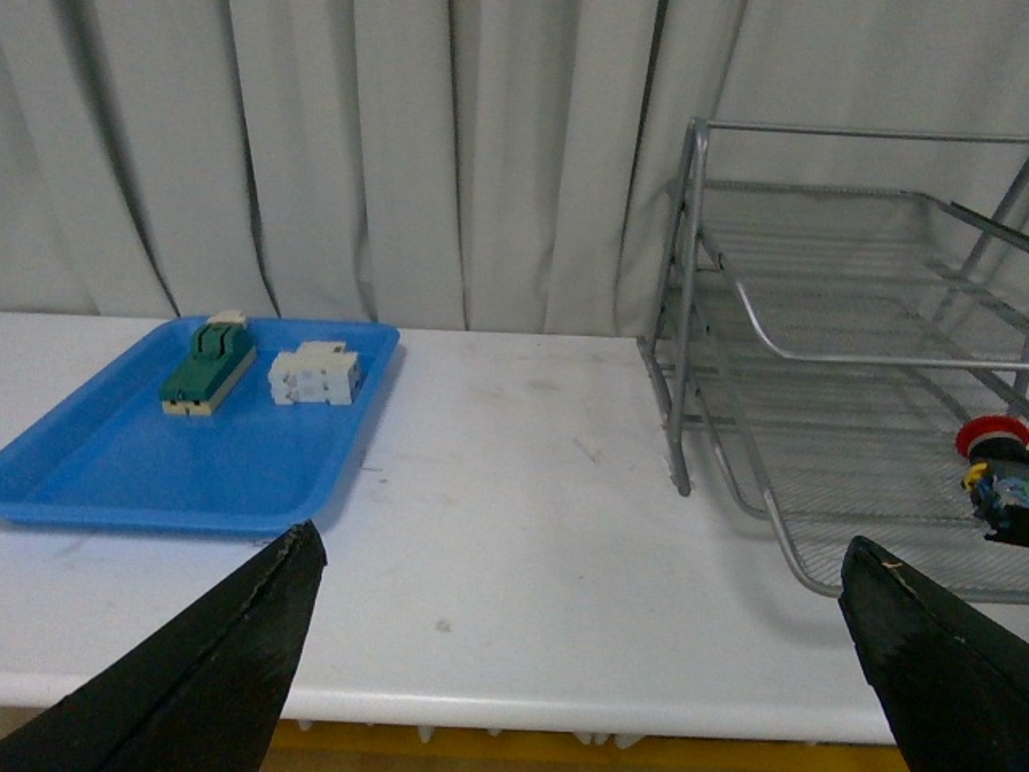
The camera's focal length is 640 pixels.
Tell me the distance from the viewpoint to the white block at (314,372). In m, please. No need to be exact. The white block at (314,372) sits about 0.60m away.
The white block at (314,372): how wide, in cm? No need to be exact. It measures about 8cm.
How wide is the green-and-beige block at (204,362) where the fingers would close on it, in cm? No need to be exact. The green-and-beige block at (204,362): about 6cm.
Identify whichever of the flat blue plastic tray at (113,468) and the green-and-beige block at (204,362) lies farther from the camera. The green-and-beige block is farther.
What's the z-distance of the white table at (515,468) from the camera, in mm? 540mm.
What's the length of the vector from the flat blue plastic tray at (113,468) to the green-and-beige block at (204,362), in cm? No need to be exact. approx 14cm
